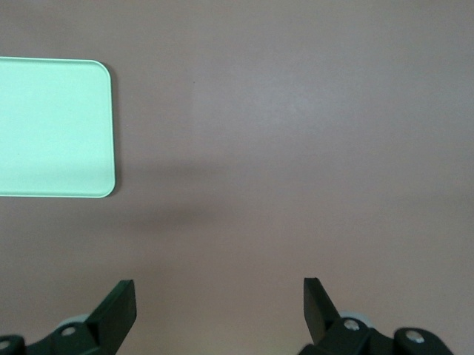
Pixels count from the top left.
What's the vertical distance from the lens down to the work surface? about 0.577 m
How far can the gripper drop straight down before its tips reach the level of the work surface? about 0.425 m
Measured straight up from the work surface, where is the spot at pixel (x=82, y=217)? about 0.000 m
